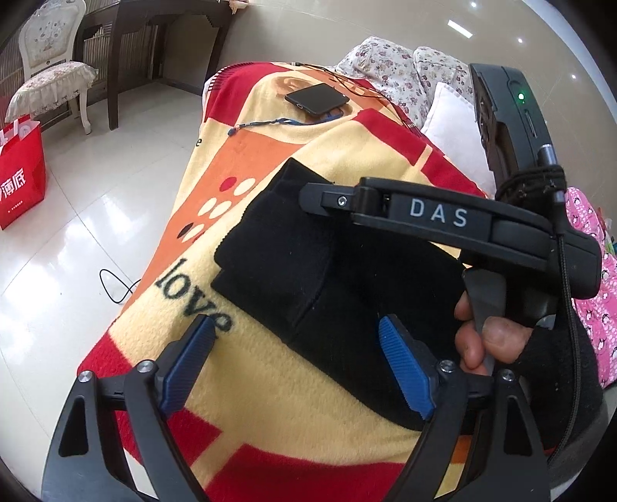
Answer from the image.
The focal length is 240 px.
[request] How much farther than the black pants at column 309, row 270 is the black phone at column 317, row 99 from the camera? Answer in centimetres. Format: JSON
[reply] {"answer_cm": 27.9}
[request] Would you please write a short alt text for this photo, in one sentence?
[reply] A hand-held gripper reaches over dark clothing on a colourful blanket.
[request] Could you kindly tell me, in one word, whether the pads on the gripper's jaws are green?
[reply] Blue
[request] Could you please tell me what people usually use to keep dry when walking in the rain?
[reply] An umbrella or raincoat
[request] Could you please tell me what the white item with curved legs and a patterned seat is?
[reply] A chair
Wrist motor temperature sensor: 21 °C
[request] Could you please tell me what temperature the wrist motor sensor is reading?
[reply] 21 °C
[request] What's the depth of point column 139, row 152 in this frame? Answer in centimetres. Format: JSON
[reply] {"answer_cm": 89.3}
